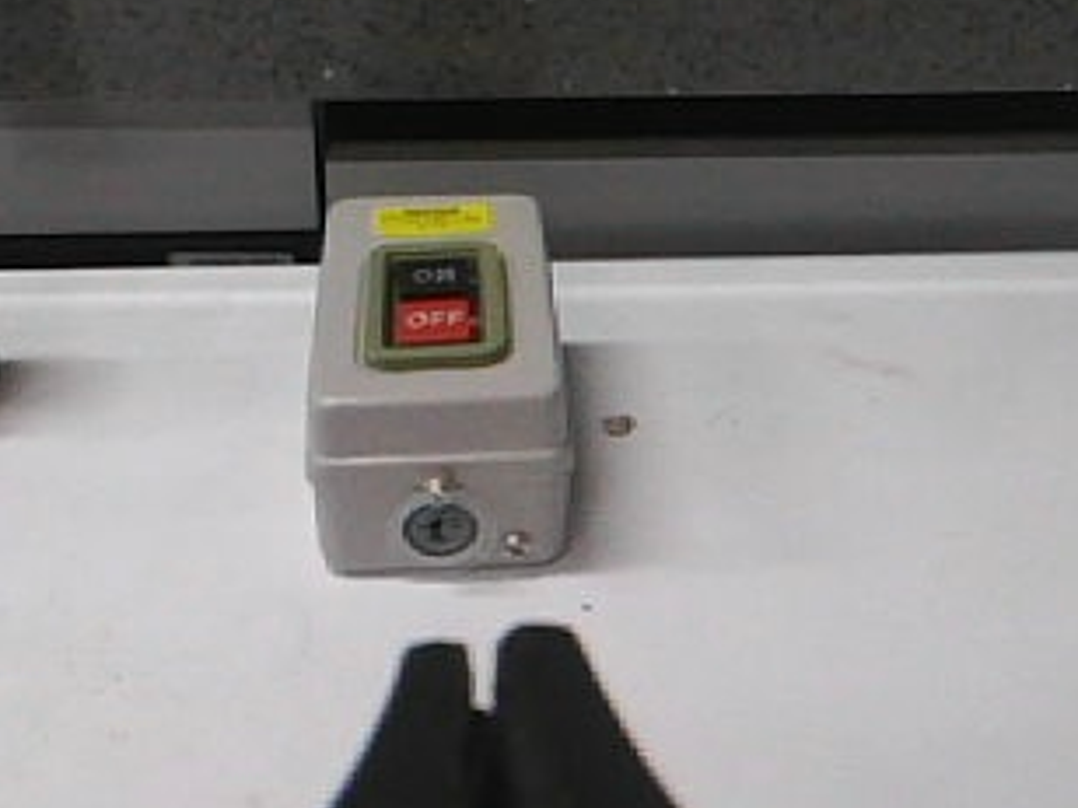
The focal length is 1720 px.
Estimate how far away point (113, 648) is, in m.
0.375
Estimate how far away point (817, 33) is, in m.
0.480
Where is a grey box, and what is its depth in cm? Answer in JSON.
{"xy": [439, 386], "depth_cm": 37.5}
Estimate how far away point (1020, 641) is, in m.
0.372
